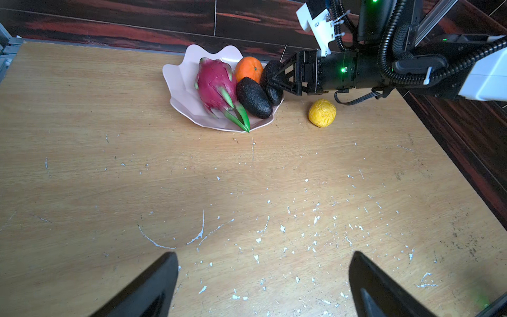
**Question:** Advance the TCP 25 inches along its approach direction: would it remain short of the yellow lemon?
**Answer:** No.

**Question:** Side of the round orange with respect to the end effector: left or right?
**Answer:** Left.

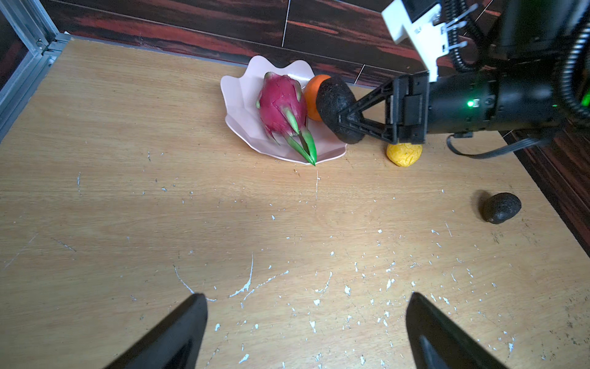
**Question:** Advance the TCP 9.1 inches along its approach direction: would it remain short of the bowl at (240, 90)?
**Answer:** Yes.

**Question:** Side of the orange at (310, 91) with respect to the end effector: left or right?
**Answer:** Right.

